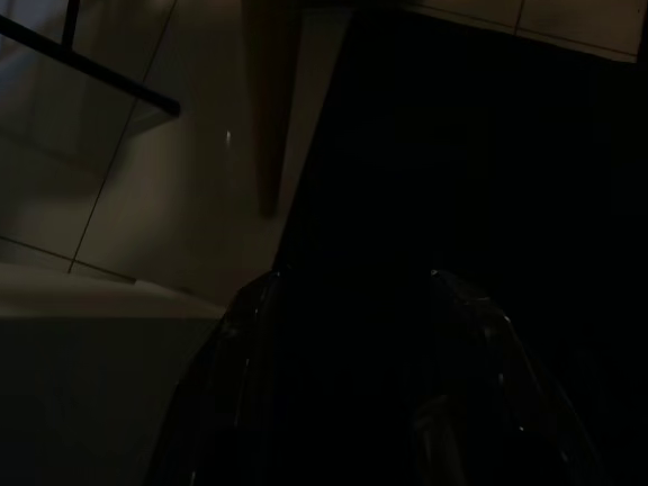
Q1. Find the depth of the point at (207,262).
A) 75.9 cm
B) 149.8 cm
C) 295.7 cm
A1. A)

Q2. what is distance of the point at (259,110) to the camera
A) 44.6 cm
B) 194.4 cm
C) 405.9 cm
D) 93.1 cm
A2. A)

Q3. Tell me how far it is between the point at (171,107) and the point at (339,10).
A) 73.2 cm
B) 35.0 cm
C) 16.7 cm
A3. B)

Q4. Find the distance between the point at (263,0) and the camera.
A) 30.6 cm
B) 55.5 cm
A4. A)

